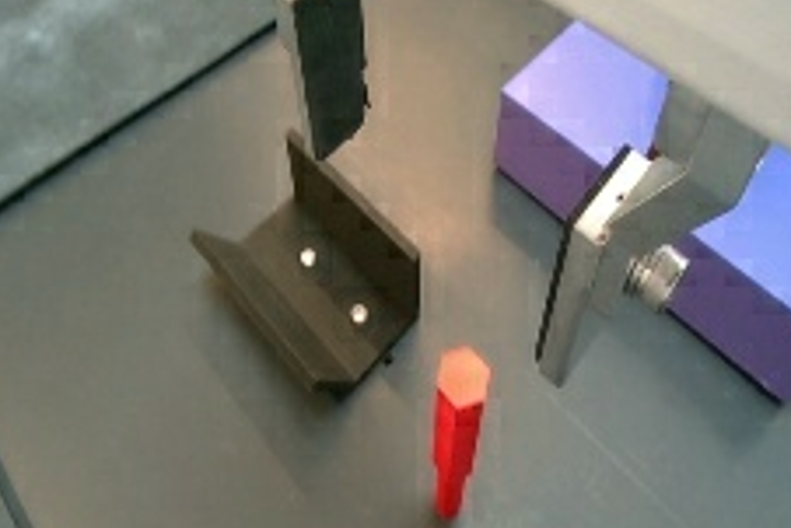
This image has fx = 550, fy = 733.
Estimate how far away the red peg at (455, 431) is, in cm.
23.6
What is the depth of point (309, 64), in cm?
15.2
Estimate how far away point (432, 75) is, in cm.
47.3
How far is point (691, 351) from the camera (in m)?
0.350
